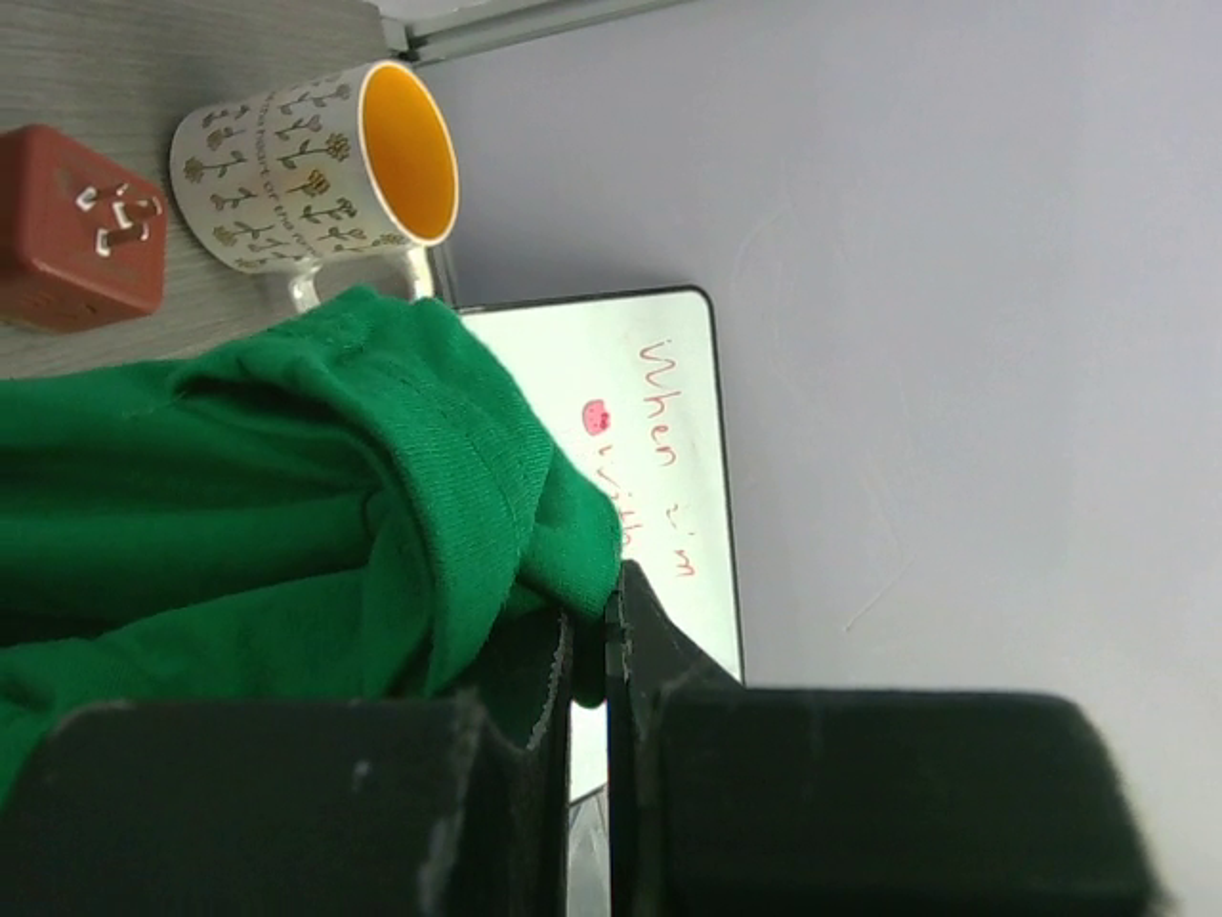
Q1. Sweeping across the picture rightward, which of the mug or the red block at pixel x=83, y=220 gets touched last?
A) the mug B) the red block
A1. A)

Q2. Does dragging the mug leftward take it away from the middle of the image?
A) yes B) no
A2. A)

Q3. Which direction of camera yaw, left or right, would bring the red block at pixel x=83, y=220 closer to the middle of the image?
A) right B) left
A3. B)

